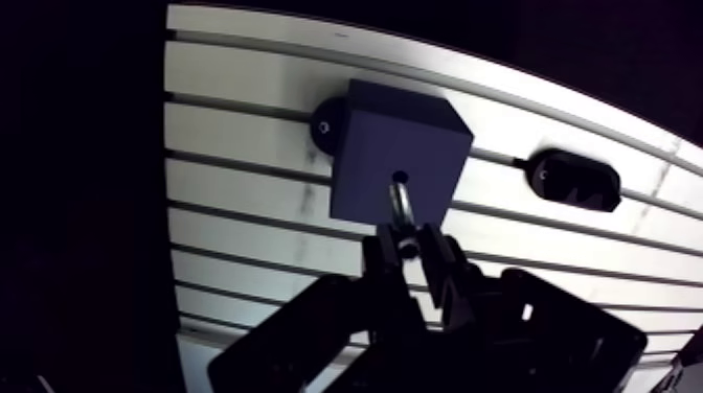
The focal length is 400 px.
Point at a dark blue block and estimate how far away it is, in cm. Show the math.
Location: (399, 146)
Opposite edges: (339, 147), (460, 172)
Span in the image = √((460 − 339)² + (172 − 147)²) = 124 px
True span ≈ 7.6 cm
Distance from the camera = focal length × true span ÷ span in the image = 400 × 7.6 ÷ 124 = 24.5 cm
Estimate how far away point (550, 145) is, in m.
0.300
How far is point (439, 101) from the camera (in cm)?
27.4
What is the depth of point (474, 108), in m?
0.287
